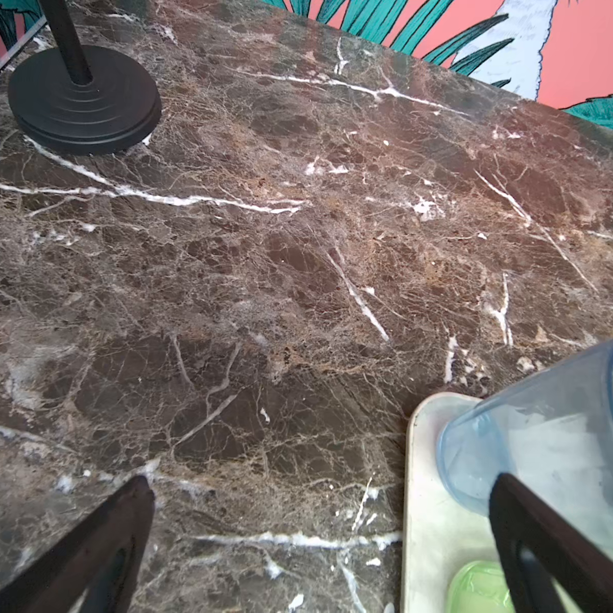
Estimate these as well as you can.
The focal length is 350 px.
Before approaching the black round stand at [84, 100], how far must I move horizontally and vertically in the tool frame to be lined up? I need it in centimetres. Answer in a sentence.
In the tool frame, pointing the fingers straight at the black round stand at [84, 100] calls for a shift of 18.7 cm to the left and 9.4 cm up.
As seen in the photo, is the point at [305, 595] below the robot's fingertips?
Yes.
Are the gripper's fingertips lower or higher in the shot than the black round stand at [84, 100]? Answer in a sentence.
In the shot, the gripper's fingertips appear lower than the black round stand at [84, 100].
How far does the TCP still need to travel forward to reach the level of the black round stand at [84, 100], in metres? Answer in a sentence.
The gripper's remaining advance to be level with the black round stand at [84, 100] is 0.260 m.
